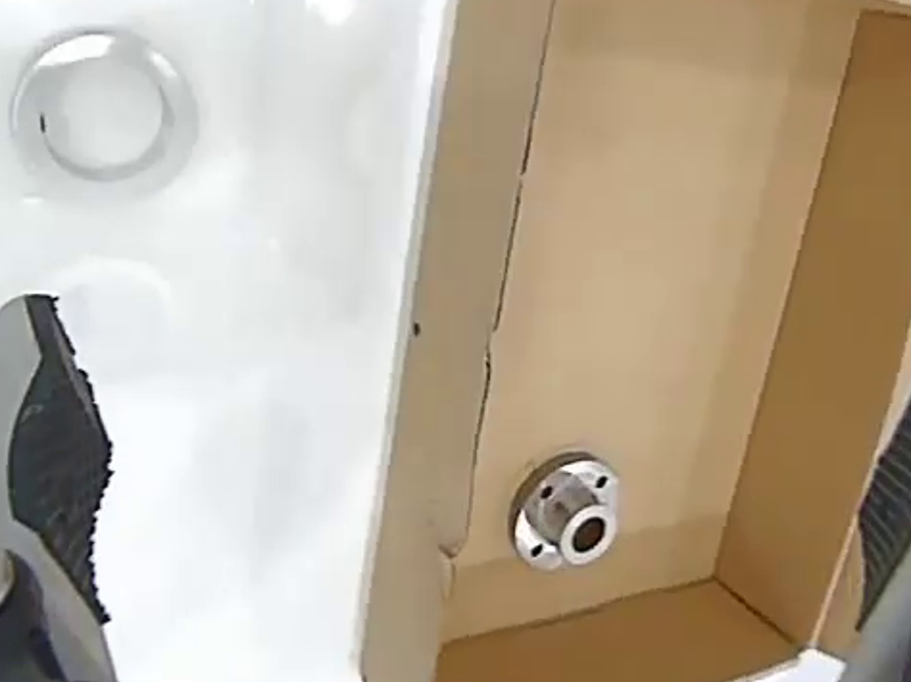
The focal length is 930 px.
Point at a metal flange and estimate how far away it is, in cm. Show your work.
Location: (560, 511)
Edges: (565, 452), (565, 567)
Size in the image = 567 - 452 = 115 px
Physical size ≈ 5.0 cm
Depth = focal length · physical size / size in the image = 930 · 5.0 / 115 = 40.4 cm
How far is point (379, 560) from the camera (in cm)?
37.8
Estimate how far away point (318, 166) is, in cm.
31.8
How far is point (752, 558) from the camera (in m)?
0.49
